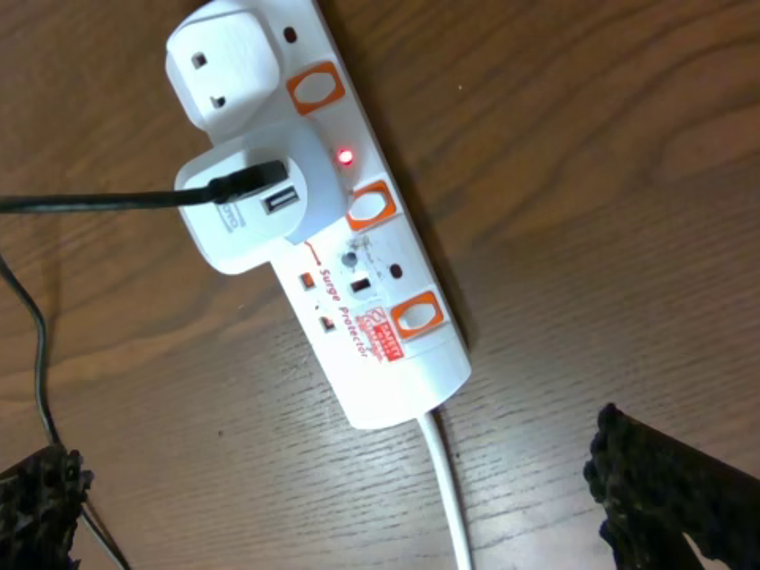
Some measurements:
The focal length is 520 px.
Say the move that gets the fingers lined up with the small narrow white power strip seen at (254, 65). Use m. Return JSON. Use signs: + is left and up. Answer: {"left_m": 0.026, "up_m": 0.065}
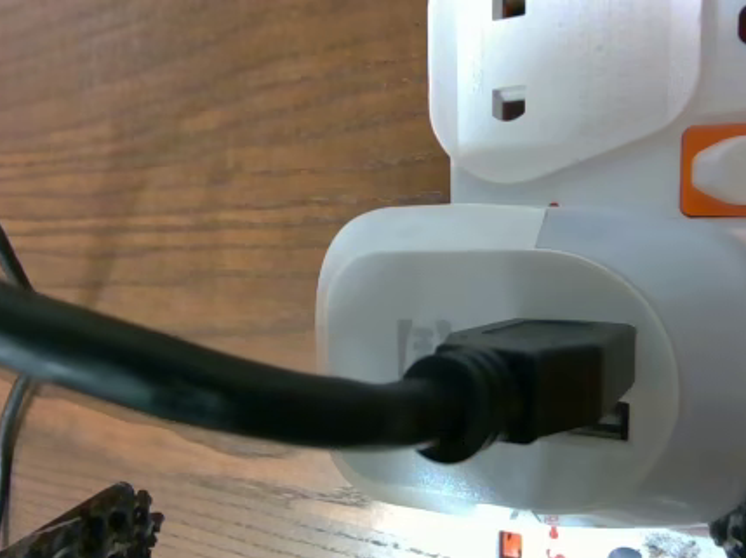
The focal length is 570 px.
Say the move that gets the fingers lined up with the white adapter seen at (633, 112). Use m. Return JSON. Count left and up as positive. Answer: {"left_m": -0.039, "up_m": 0.062}
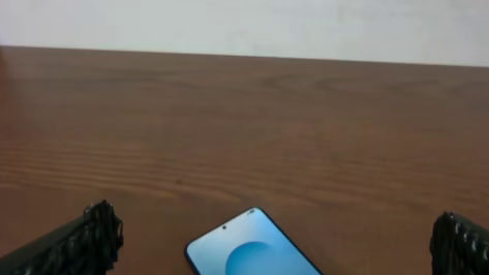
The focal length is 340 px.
Say the move that gets the fingers lined up with the phone seen at (248, 263). Use m. Return JSON. Positive means left and up. Answer: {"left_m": 0.020, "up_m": -0.142}
